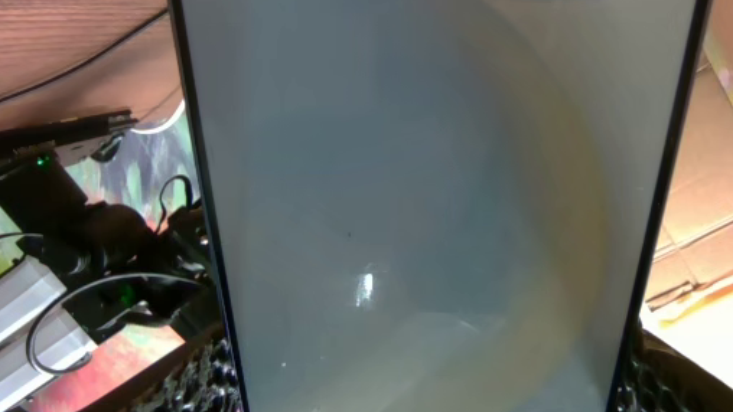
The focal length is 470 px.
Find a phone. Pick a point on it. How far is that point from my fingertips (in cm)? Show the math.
Where the fingertips would meet: at (432, 346), depth ≈ 9.5 cm
Phone: at (437, 66), depth ≈ 6.7 cm
Ahead = object depth - fingertip depth = 6.7 - 9.5 = -2.8 cm
Right of the fingertips ≈ 0.1 cm
Down from the fingertips ≈ -5.0 cm
Total distance = sqrt(ahead^2 + right^2 + down^2) = sqrt((-2.8)^2 + 0.1^2 + (-5.0)^2) = 5.7 cm
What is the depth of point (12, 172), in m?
0.434
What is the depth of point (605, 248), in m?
0.080
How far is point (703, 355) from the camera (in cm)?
100.7
